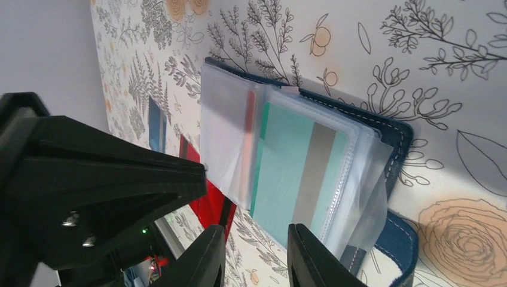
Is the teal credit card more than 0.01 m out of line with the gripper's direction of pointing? yes
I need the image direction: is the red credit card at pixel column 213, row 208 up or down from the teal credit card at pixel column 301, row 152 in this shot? down
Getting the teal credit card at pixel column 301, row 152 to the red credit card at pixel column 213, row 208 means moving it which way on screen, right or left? left
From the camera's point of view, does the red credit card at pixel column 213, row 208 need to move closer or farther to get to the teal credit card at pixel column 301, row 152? closer
